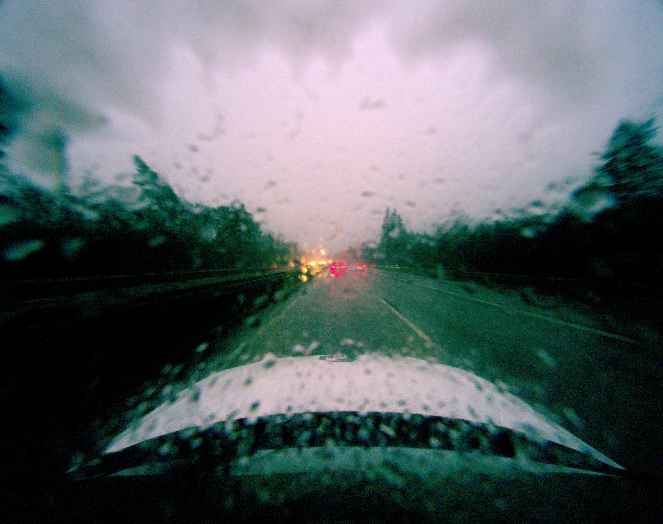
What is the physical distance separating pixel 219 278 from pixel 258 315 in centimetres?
235

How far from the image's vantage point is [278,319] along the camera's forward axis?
6.87 metres

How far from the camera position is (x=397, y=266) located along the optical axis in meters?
41.8

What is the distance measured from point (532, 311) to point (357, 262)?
112 feet

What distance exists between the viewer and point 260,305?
8671mm

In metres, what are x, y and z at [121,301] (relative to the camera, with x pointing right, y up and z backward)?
(-4.18, -0.78, -4.82)

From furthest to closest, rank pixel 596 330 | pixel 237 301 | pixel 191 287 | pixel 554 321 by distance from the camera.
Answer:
pixel 237 301, pixel 191 287, pixel 554 321, pixel 596 330

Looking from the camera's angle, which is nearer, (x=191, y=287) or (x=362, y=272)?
(x=191, y=287)

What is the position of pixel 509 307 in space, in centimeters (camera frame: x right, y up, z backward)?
(568, -152, -810)

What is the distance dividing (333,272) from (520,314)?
20453 mm

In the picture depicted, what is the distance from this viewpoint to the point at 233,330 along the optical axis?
5.70 m

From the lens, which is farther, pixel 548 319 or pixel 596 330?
pixel 548 319

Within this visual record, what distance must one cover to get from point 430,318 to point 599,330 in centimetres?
343

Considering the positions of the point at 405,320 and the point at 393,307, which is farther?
the point at 393,307

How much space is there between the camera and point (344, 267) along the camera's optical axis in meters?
27.1

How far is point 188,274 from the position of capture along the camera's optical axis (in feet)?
21.3

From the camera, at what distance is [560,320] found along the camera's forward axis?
6.33m

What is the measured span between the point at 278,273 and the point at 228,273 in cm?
813

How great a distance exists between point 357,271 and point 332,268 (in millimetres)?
14986

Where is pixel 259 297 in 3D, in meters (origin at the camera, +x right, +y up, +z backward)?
(-2.97, -1.42, -9.59)

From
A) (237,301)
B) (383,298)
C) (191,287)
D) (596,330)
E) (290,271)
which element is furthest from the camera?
(290,271)

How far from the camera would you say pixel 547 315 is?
676cm
